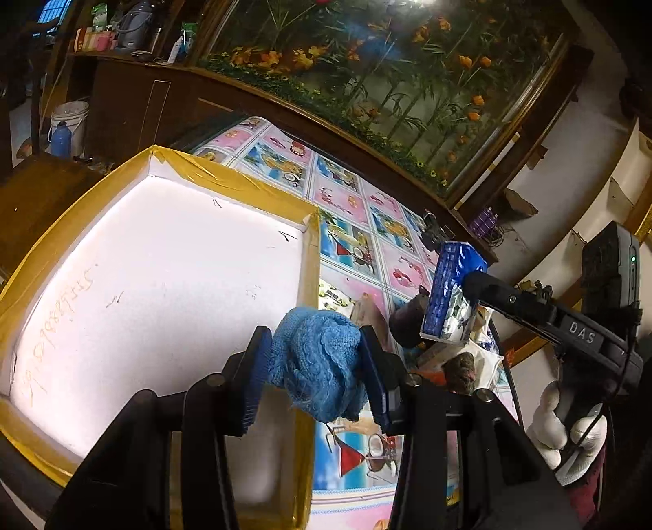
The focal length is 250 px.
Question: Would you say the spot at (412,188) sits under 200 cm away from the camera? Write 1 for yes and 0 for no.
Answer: 1

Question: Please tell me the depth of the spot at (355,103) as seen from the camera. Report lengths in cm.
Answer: 113.5

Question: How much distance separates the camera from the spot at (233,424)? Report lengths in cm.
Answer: 6.4

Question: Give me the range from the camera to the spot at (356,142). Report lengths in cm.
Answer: 119.6

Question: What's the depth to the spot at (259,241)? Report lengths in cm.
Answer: 26.8

